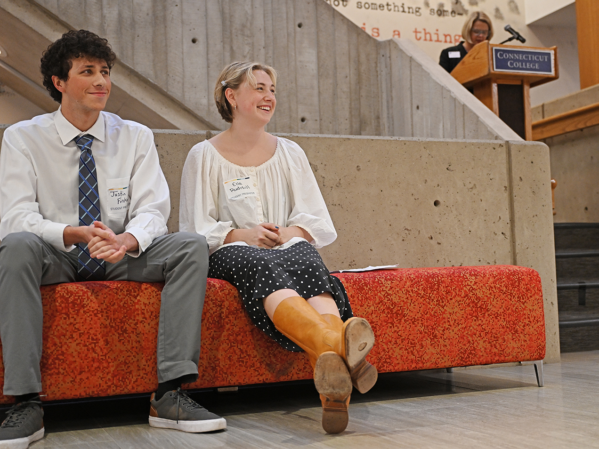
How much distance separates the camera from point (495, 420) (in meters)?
1.84

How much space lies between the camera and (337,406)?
167 cm

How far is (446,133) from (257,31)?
1.54m

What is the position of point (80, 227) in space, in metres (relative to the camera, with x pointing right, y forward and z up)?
(-0.64, 1.91, -0.01)

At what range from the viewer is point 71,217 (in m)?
2.11

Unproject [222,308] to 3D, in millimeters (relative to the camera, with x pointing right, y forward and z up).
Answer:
(-248, 2086, -272)

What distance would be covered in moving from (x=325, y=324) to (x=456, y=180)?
1.71 meters

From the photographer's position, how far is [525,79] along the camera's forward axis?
4.47 m

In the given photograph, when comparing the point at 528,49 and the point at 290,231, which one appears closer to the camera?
the point at 290,231

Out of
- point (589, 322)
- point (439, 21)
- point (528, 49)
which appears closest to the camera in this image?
point (589, 322)

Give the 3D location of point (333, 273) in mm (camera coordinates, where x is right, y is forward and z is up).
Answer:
(124, 2399, -182)

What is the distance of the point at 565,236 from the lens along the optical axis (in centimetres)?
446

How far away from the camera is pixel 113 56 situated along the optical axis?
2.28 metres

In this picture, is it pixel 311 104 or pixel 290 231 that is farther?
pixel 311 104

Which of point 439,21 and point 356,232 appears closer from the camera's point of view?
point 356,232

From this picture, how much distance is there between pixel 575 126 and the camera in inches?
243

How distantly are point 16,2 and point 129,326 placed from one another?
295 cm

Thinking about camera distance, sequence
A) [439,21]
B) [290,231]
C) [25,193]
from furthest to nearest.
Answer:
[439,21], [290,231], [25,193]

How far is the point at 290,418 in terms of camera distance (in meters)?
1.99

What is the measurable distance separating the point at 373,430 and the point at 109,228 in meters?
0.96

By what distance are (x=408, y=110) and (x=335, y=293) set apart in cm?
280

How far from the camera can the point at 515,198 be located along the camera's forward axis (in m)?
3.29

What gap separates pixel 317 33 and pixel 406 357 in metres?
3.09
